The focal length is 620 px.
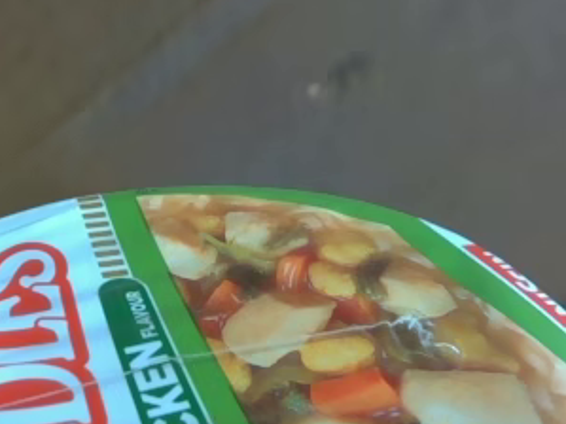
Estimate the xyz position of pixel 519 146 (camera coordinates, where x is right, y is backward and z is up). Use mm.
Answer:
(67, -185, 19)

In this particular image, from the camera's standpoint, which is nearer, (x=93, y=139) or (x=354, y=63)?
(x=354, y=63)

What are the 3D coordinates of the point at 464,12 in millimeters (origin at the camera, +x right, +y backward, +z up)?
(49, -177, 55)

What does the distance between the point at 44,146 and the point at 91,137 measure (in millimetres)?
22

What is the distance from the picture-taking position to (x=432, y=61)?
183mm

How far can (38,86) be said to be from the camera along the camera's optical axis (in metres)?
0.216

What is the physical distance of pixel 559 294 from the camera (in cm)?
19.7

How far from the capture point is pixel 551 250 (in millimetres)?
193

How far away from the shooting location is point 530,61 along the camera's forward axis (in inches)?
6.98

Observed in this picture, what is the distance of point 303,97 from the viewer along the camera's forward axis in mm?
195

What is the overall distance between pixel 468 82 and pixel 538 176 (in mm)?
34

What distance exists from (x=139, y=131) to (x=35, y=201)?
5.6 cm

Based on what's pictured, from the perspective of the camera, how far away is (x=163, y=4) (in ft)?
0.640

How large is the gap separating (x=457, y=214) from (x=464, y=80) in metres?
0.041

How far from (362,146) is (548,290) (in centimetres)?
7.1

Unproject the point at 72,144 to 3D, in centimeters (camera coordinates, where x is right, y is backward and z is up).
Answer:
(-7.8, -22.0, 2.5)

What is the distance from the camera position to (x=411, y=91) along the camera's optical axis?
0.187 metres

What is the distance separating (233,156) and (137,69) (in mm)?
44

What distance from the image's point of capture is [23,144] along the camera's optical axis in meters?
0.225
